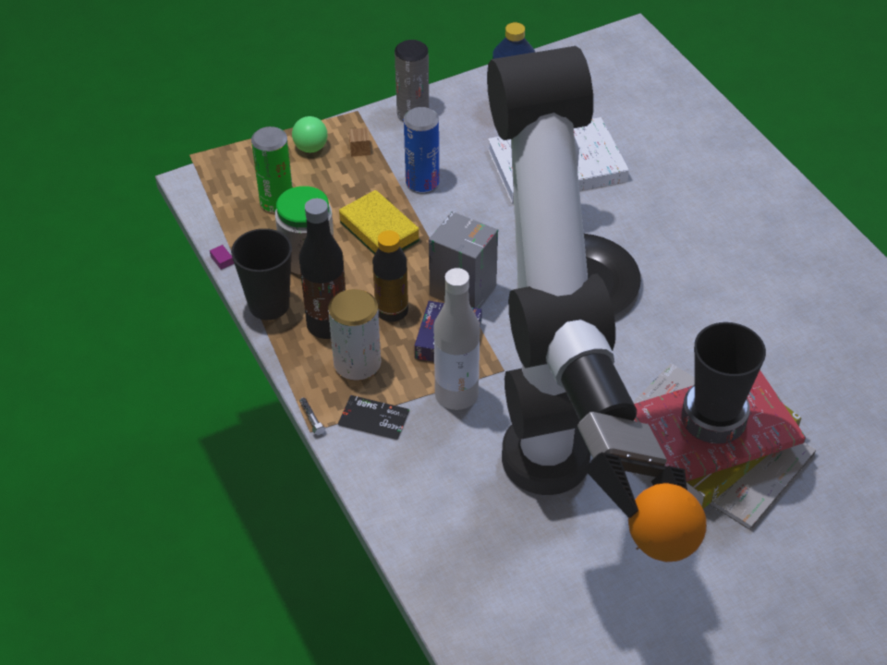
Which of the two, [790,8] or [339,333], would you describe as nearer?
[339,333]

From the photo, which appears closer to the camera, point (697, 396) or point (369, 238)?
point (697, 396)

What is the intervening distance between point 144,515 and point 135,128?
111.8 cm

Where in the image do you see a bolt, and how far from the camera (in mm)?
(312,417), 1971 mm

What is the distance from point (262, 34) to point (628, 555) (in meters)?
2.26

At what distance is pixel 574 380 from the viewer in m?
1.54

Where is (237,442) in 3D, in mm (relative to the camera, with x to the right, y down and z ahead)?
(-402, 216, 2871)

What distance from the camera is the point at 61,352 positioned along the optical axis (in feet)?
9.93

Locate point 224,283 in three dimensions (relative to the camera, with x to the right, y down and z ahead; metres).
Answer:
(-0.322, -0.073, 2.155)

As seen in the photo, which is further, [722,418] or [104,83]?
[104,83]

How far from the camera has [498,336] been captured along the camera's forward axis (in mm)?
2084

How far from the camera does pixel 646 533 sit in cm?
142.3

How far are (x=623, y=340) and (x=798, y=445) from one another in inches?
11.44

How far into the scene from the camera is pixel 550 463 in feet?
6.19

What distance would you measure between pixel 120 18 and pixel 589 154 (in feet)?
6.21

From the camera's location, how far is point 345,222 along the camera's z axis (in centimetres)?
221.6

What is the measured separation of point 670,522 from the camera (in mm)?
1414

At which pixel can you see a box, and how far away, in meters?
[464, 253], 2.028 meters

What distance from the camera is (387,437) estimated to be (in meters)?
1.96
